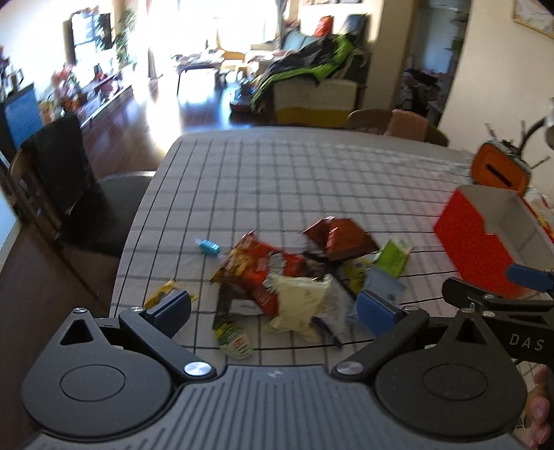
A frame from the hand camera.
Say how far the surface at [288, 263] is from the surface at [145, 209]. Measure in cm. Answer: approx 27.5 cm
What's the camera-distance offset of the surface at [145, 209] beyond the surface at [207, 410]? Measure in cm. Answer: By about 37.8 cm.
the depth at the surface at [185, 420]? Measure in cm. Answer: 4.0 cm from the camera.
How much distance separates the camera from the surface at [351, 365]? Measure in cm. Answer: Close to 6.0 cm.
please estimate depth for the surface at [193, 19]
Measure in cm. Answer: Looks like 304.4 cm.
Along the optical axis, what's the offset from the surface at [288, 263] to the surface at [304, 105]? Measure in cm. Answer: It's 155.5 cm deeper.
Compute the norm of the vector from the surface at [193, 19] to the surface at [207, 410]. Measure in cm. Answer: 479.8 cm or so.
